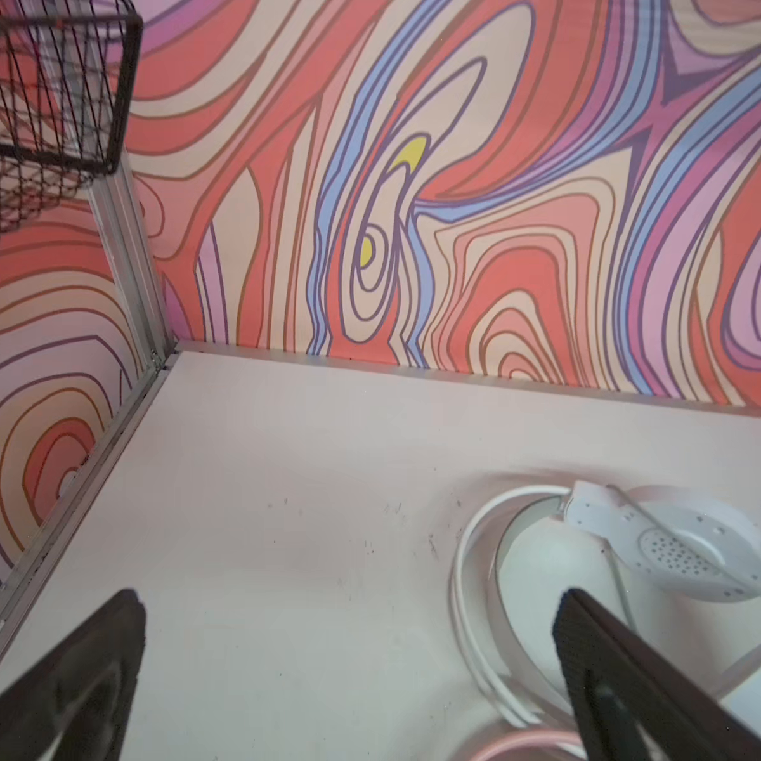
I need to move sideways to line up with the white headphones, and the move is 25.2 centimetres to the right.
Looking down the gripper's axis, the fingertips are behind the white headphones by 16.8 centimetres.
